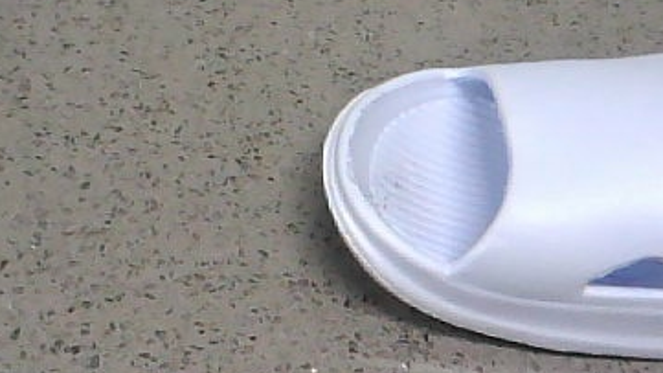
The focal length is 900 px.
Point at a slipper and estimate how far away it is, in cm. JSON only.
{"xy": [629, 206], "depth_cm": 24.2}
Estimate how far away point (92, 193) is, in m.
0.266
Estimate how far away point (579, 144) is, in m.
0.253
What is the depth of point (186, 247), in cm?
26.1
